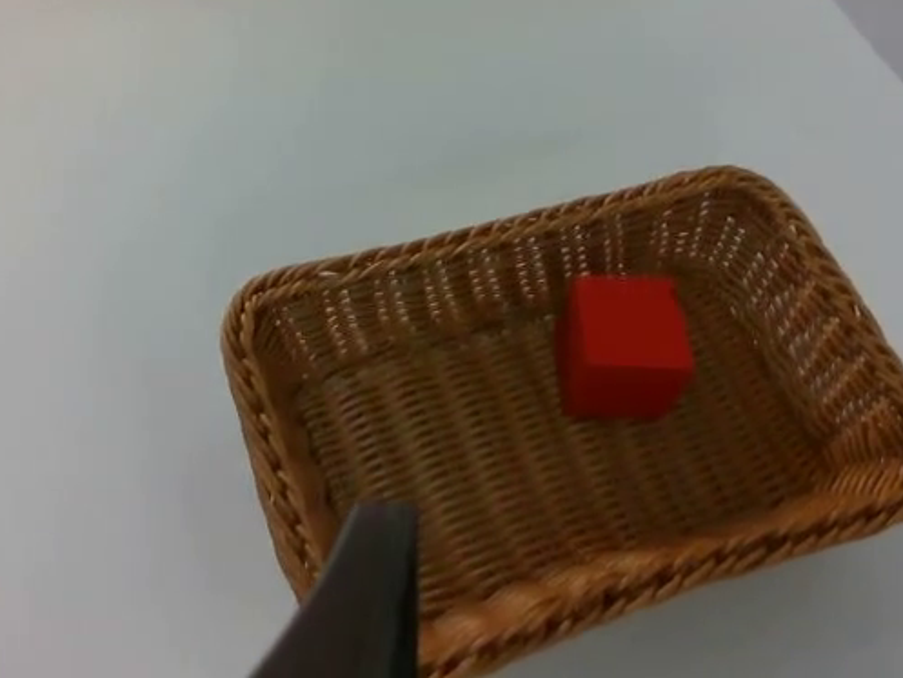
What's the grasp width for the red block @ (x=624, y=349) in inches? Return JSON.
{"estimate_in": 2.5}
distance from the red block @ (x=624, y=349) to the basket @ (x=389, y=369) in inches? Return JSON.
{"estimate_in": 4.5}
